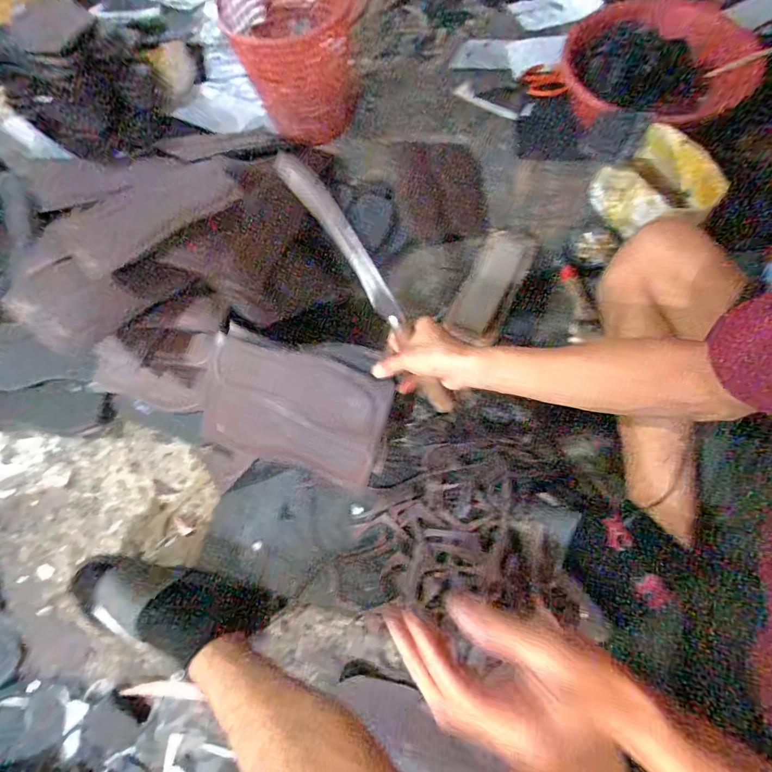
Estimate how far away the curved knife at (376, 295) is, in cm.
51.6
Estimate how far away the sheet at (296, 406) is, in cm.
60.4
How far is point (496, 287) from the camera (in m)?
0.77
